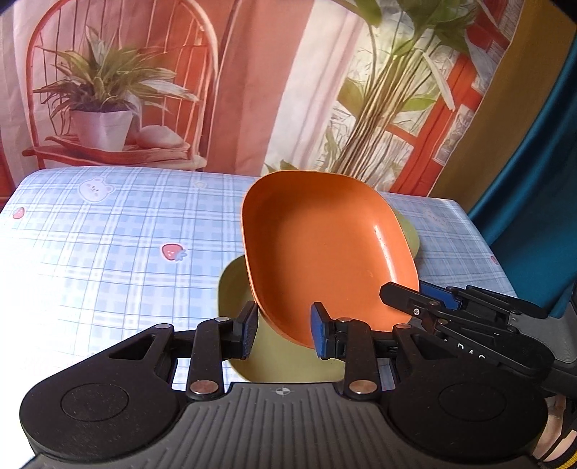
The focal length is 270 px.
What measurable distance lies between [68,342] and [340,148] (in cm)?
49.3

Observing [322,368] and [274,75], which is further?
[274,75]

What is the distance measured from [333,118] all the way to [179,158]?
10.98 inches

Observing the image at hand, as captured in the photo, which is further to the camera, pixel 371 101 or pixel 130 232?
pixel 371 101

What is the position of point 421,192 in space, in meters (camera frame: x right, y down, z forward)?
(0.298, -0.104, 0.540)

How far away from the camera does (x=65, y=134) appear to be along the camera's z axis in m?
0.361

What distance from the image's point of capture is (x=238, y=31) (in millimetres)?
298

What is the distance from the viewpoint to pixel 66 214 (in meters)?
0.270

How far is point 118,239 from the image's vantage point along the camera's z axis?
0.896 feet

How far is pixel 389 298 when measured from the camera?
193 millimetres

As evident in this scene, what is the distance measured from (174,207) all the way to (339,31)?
344 mm

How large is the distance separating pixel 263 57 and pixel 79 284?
378 mm

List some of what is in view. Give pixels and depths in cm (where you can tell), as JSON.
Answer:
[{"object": "blue curtain", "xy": [541, 217]}, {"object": "green plate", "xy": [238, 289], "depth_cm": 25.0}, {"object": "orange plate", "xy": [325, 253]}, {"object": "table", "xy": [108, 245], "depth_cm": 26.4}]

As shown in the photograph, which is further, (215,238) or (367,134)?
(367,134)

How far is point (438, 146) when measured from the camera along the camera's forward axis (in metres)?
0.459

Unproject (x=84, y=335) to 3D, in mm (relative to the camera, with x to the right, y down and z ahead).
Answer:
(-183, 87, 192)

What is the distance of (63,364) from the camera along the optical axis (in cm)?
16.6

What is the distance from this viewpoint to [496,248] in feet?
1.746
